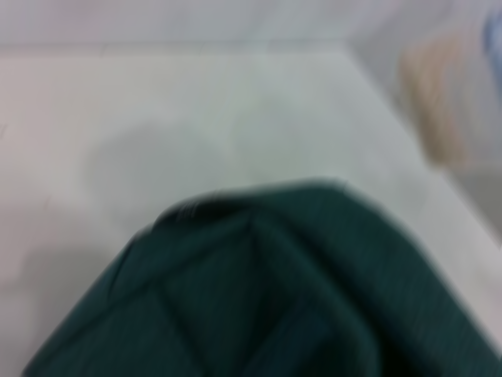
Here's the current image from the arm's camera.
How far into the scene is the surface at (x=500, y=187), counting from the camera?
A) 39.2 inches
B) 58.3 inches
B
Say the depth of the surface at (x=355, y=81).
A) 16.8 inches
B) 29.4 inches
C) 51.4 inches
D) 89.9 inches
B
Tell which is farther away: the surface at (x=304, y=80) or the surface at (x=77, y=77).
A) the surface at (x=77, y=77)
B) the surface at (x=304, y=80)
B
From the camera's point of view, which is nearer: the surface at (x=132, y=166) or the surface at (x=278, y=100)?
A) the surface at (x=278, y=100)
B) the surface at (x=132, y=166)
B
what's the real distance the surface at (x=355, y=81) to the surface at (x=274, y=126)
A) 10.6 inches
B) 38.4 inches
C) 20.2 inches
A
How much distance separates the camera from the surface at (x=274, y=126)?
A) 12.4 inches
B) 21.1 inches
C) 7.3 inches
B
